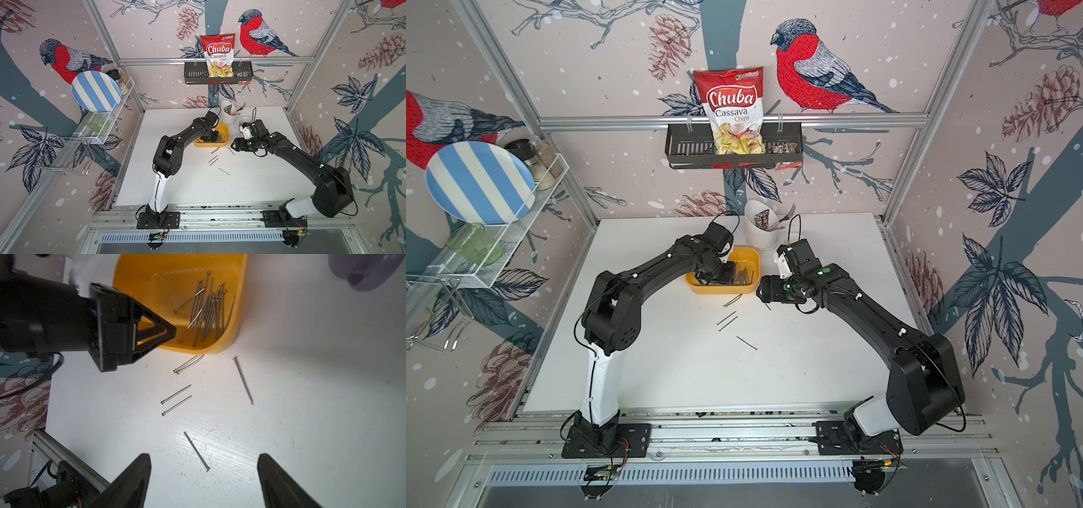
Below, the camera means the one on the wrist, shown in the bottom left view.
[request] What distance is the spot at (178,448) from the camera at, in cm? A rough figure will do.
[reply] 27 centimeters
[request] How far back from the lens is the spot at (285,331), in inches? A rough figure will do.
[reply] 8 inches
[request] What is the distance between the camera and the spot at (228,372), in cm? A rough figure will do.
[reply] 24 centimeters
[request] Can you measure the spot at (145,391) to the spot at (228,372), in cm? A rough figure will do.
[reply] 19 centimeters
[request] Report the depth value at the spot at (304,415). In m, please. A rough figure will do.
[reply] 0.19 meters
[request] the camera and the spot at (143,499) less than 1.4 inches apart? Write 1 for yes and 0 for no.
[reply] 0
